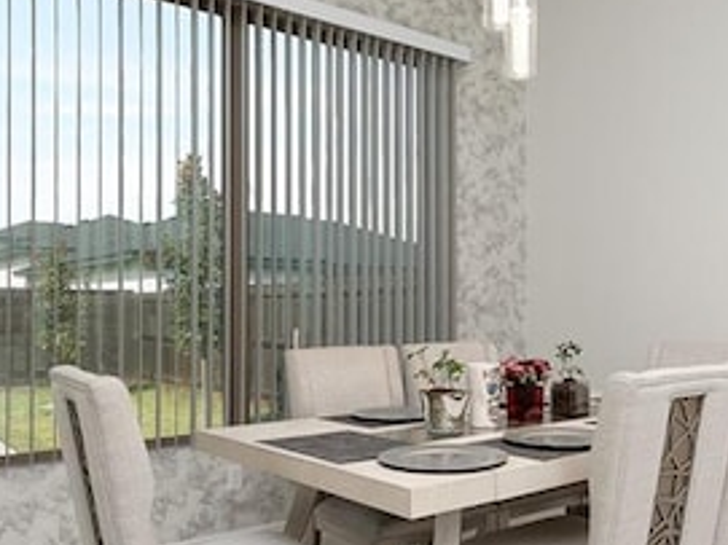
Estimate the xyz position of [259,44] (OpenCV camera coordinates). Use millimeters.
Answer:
(-443, -999, 3694)

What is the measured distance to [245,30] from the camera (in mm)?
3644

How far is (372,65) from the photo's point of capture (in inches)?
160

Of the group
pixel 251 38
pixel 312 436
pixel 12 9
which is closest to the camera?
pixel 312 436

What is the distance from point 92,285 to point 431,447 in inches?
65.7

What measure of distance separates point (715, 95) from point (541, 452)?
2.43m

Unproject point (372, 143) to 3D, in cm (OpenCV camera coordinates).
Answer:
(6, -63, 405)

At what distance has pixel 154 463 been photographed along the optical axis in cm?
333

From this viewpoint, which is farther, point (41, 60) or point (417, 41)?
point (417, 41)

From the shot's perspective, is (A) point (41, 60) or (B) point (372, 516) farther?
(A) point (41, 60)

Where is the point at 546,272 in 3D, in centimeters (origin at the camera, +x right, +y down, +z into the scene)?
(107, 0, 458)

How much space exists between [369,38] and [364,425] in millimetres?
2201

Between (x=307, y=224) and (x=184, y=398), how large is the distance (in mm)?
963

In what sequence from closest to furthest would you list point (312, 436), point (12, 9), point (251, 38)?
point (312, 436) → point (12, 9) → point (251, 38)

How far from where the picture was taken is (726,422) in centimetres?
185

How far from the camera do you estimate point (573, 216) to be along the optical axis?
4.41 meters

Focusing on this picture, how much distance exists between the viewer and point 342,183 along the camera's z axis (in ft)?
12.9

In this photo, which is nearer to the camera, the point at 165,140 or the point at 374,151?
the point at 165,140

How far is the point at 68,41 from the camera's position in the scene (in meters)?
3.21

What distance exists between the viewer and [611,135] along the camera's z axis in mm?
4200

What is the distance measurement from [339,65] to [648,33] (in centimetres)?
157

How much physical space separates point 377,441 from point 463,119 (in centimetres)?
263

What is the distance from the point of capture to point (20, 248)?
3.05m
